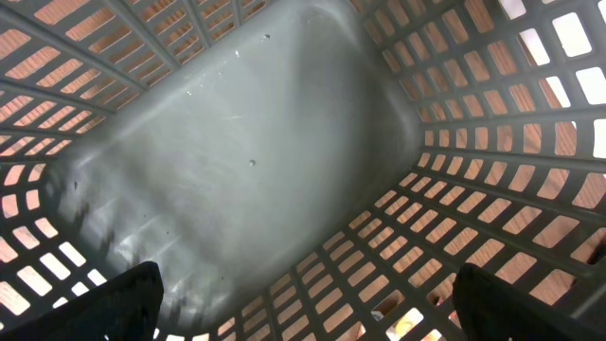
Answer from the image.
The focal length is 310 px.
Q1. How far does the grey basket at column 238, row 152 sit from the gripper fingertips? Answer in inches.
A1. 8.7

